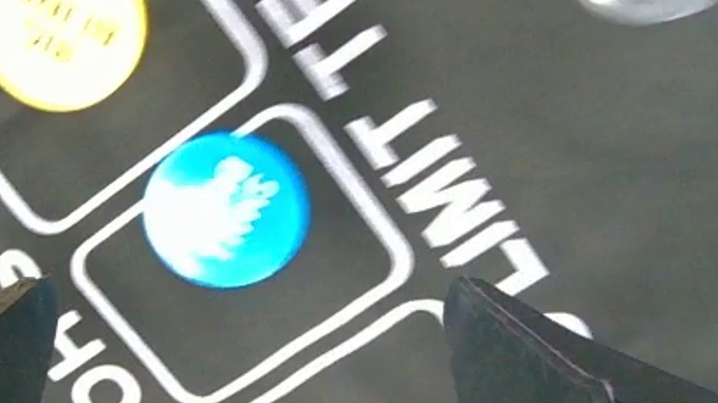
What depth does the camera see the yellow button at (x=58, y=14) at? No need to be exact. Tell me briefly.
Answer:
About 226 millimeters from the camera.
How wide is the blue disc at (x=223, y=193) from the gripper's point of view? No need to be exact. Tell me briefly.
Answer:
Roughly 52 millimeters.
